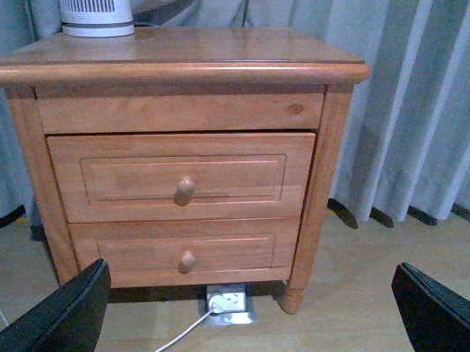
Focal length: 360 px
The gripper's remaining advance to be level with the wooden nightstand near column 178, row 72 is thirty-five centimetres.
The side offset from the fingertips to the wooden nightstand near column 178, row 72 works out to five centimetres to the left.
